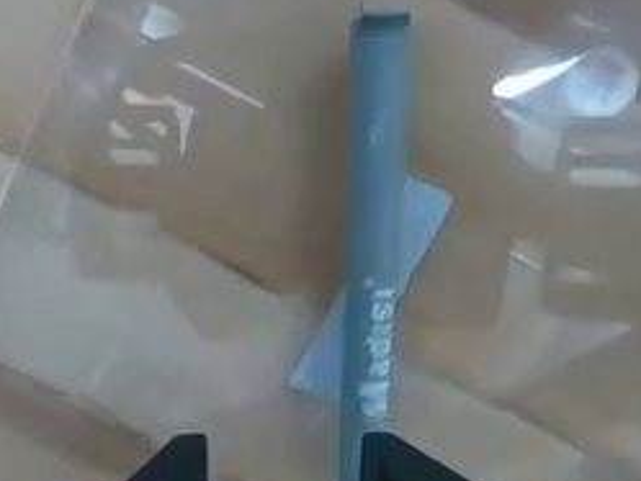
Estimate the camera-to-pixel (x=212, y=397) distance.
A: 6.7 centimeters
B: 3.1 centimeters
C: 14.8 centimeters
C: 14.8 centimeters
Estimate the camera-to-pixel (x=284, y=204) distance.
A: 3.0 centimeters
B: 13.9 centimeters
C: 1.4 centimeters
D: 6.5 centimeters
B: 13.9 centimeters
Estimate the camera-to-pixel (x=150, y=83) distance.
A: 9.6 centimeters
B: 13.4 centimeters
B: 13.4 centimeters
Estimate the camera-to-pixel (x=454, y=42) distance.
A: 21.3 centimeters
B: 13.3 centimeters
B: 13.3 centimeters
